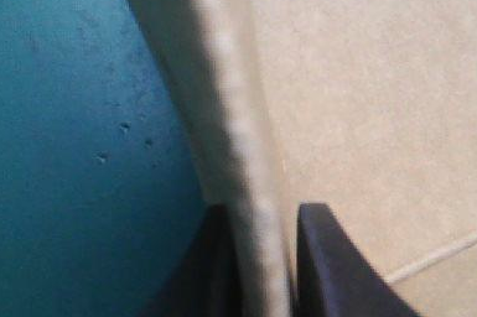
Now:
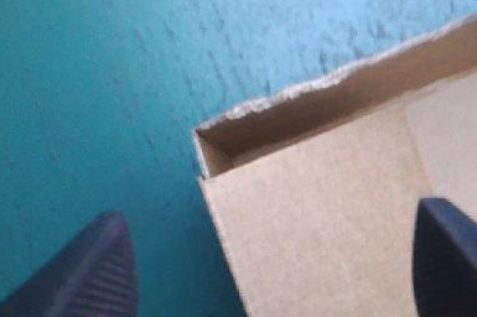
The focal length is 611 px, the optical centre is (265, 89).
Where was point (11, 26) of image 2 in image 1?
out of view
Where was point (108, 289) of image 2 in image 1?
on the gripper
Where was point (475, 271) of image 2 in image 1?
on the gripper
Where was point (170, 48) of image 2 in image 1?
out of view
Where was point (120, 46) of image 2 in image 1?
out of view
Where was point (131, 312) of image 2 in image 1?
on the gripper
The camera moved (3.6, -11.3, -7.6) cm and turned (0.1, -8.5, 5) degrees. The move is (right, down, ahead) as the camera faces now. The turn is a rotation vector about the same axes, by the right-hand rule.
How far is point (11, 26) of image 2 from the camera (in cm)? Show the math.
Match in image 1: out of view, so can't triangulate
Depth by eye ≈ 32.5 cm
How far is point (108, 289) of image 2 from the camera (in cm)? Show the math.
Match in image 1: it moves with the camera, so can't triangulate
Depth by eye ≈ 10.1 cm
